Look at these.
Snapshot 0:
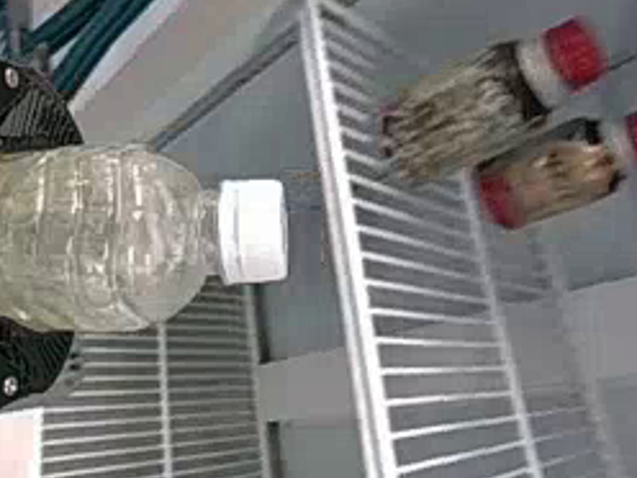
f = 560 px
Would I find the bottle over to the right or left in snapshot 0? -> Right
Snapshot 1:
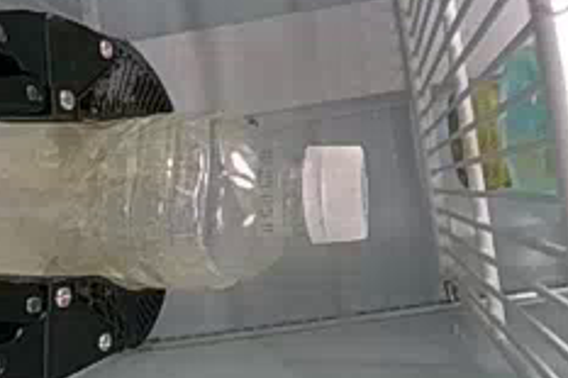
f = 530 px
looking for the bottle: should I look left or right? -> Left
